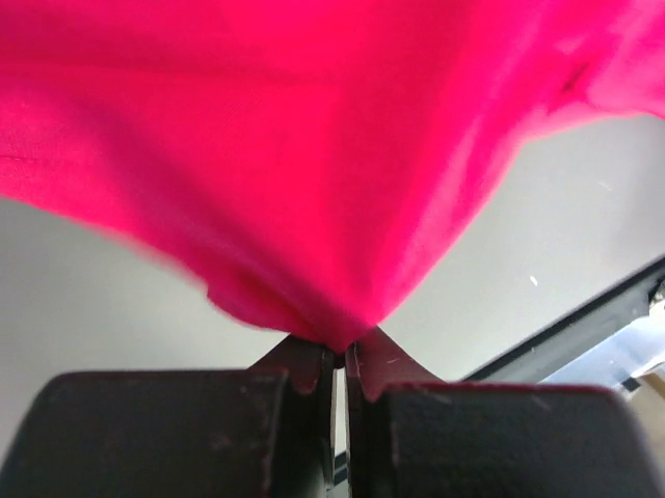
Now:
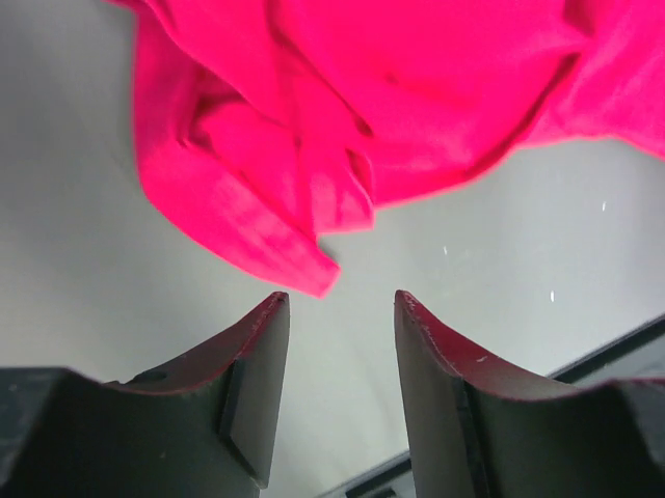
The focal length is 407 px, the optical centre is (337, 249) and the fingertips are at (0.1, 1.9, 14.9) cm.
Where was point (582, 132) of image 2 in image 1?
[607, 113]
